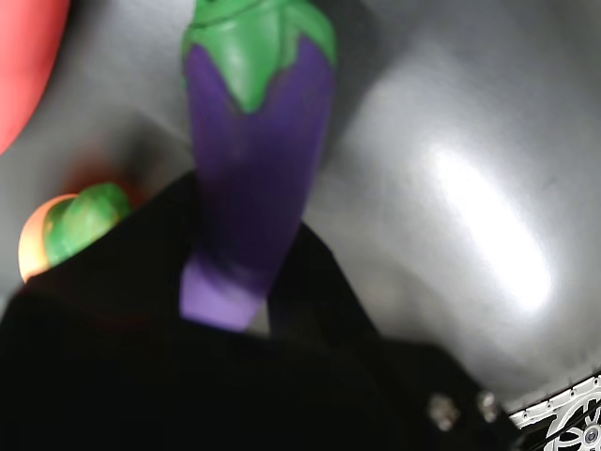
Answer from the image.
How far does the spot at pixel column 548, row 203 lie from the point of view of this shot, in centimetres? Roughly is fine. Leave out the unit.

12

How much distance lies between the spot at pixel column 480, row 294 and the spot at pixel column 524, row 251, point to point, in centimetres? Roughly is fine. Leave out the unit.

3

Depth estimate for the spot at pixel column 480, row 294, please. In centimetres, please. Roughly is fine. Leave out the unit.

16

Can you tell me whether the spot at pixel column 465, row 17 or the spot at pixel column 496, row 132 is closer to the camera?

spot at pixel column 465, row 17

What distance separates the spot at pixel column 524, row 251 from the camera, in centimetres? Roughly is fine. Leave out the unit.

14

Please tell me the depth of the spot at pixel column 547, row 95 as seen from the camera. In centimetres, please. Roughly is fine. Leave out the unit.

9

Compute the depth of the spot at pixel column 435, row 223 in camera coordinates. In centimetres, please. Roughly is fine. Leave out the unit.

13

